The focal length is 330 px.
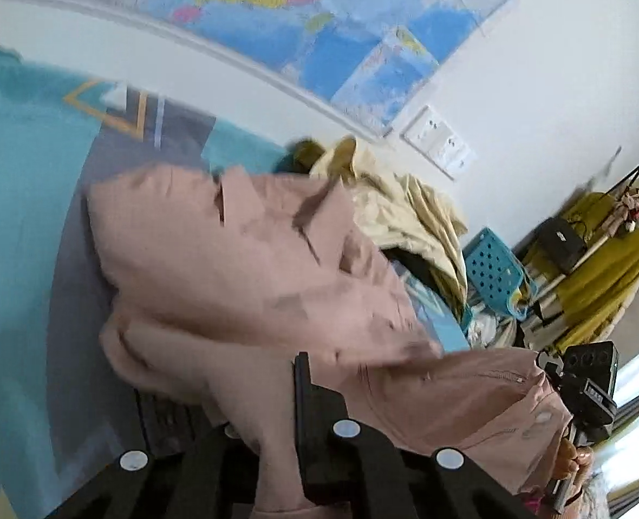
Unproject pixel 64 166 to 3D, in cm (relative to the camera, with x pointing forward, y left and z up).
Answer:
(27.0, 26.7, 10.5)

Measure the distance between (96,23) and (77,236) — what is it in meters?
0.299

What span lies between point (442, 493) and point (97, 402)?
0.212 meters

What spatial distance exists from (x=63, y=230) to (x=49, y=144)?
14.8cm

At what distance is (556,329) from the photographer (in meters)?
1.039

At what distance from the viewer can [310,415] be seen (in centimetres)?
8.6

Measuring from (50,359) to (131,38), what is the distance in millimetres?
399

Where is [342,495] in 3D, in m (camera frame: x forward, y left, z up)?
(0.064, -0.007, -0.055)

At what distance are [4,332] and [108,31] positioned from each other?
1.258ft

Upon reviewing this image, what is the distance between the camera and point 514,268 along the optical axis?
908 millimetres

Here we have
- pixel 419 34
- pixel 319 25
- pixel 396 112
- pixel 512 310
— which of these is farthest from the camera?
pixel 512 310

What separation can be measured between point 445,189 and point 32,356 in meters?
0.842

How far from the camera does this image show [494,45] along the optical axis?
501mm

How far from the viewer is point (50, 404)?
143 mm

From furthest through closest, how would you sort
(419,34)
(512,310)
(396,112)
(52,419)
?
(512,310)
(396,112)
(419,34)
(52,419)

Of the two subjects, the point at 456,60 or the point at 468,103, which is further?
the point at 468,103

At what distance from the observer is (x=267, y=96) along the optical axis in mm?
466

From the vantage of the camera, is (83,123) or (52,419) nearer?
(52,419)

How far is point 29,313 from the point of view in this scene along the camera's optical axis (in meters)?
0.167

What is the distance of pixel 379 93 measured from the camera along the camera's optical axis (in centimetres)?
52.7

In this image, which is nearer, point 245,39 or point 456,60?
point 245,39

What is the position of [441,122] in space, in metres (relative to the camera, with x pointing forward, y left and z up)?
(0.620, -0.255, 0.284)

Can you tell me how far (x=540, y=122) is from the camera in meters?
0.713
